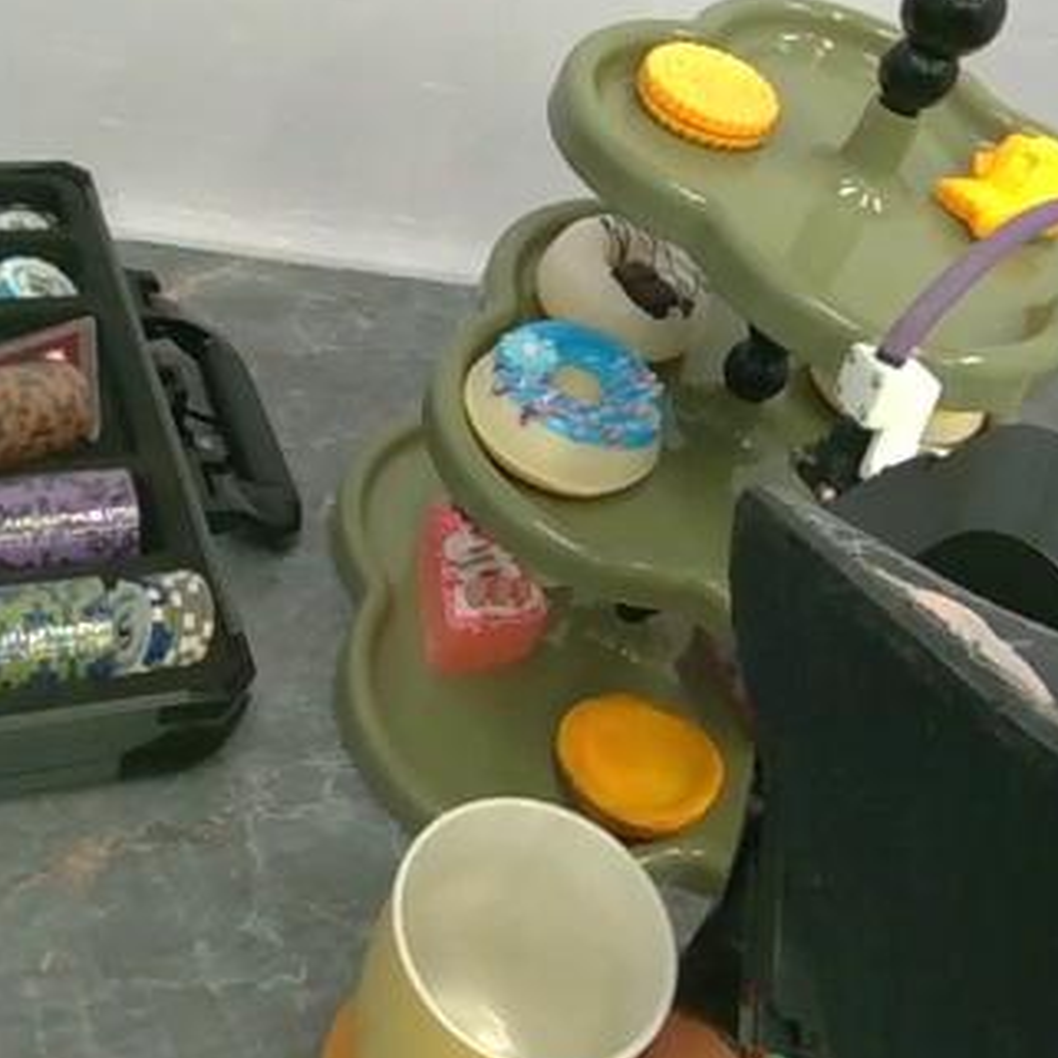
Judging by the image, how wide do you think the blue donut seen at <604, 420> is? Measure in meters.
About 0.058 meters.

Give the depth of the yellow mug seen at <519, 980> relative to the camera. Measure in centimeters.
About 44.2 centimeters.

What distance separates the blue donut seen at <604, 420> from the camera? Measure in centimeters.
About 48.0 centimeters.

